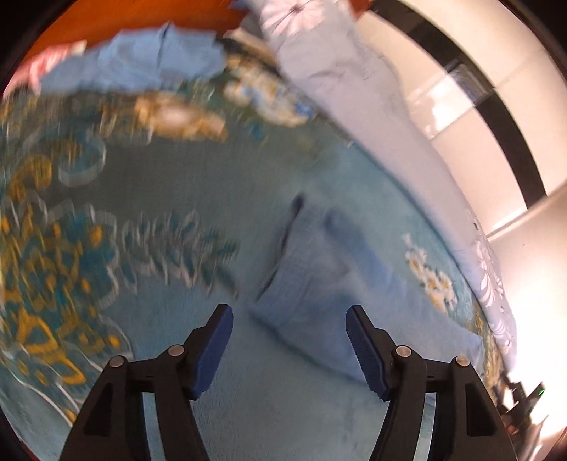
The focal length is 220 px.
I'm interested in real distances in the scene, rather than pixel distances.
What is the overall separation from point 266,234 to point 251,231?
0.58 inches

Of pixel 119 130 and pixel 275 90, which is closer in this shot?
pixel 119 130

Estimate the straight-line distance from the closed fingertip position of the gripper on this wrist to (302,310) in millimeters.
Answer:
49

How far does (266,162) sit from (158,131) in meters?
0.131

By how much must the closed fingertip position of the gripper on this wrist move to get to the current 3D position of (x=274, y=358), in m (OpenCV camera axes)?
(-0.009, 0.046, 0.016)

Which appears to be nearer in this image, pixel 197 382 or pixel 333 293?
pixel 197 382

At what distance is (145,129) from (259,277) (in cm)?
19.9

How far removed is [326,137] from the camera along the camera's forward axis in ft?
1.152

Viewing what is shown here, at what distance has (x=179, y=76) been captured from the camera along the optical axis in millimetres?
222

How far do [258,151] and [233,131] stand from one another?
0.145ft

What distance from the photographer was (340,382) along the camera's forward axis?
0.163 meters

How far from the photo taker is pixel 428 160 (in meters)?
0.577

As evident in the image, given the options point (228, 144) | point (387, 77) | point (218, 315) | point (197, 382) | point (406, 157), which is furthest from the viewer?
point (387, 77)

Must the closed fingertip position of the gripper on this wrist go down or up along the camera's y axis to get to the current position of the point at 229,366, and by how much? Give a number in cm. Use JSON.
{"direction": "down", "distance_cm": 4.4}

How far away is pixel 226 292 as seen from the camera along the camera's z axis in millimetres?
152

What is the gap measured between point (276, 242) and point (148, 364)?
0.148 m

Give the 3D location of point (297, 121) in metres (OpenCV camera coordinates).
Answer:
(0.019, -0.222, 0.330)

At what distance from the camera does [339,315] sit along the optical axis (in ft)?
0.625

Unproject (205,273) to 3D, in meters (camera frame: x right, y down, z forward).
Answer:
(-0.059, 0.017, 0.150)

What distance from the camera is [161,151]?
17.3 centimetres

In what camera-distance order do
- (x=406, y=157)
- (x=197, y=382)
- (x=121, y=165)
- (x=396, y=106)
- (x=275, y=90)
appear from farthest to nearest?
(x=396, y=106) → (x=406, y=157) → (x=275, y=90) → (x=121, y=165) → (x=197, y=382)

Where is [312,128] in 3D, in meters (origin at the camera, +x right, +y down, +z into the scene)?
(0.046, -0.215, 0.344)

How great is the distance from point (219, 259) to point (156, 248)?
0.161 ft

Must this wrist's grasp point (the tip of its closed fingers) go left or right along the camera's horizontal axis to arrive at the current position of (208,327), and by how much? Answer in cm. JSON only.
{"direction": "left", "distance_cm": 3.4}

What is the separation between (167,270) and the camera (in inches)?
5.33

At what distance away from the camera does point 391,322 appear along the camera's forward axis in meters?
0.227

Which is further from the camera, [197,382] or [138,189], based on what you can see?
[138,189]
